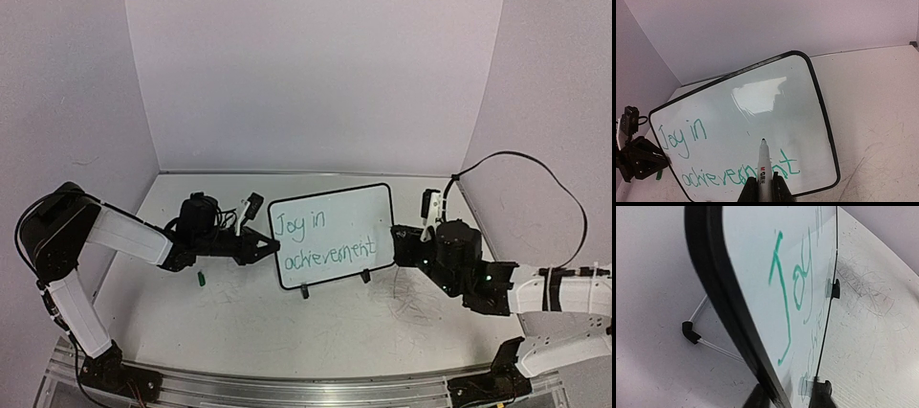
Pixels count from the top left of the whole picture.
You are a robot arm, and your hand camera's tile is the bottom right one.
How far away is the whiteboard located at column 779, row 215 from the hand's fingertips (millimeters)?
80 mm
